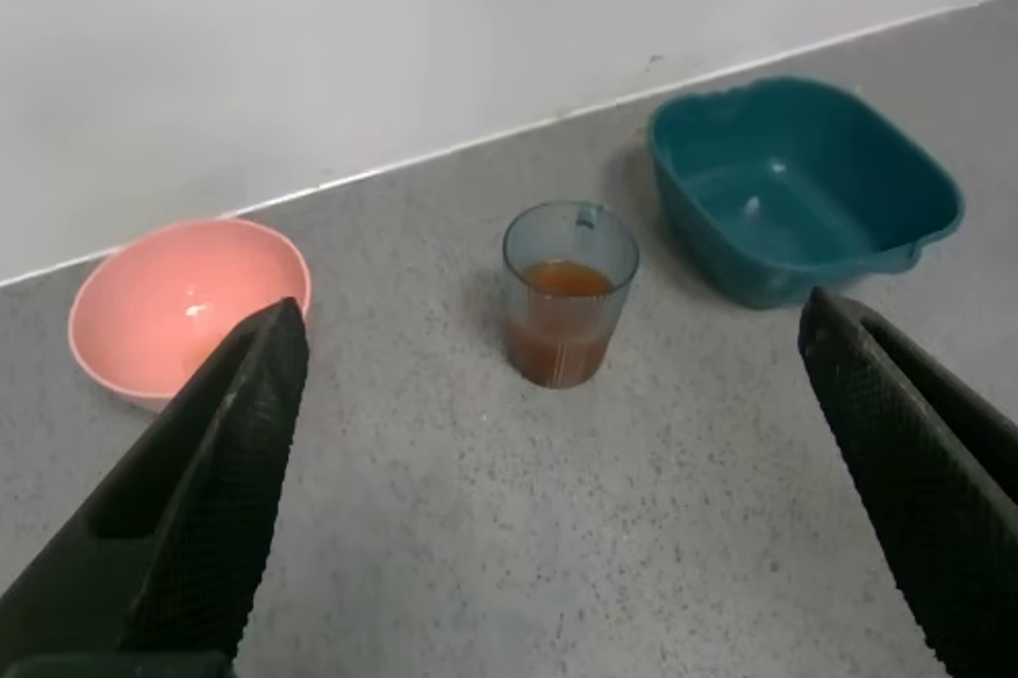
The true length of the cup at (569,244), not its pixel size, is 12.5cm.
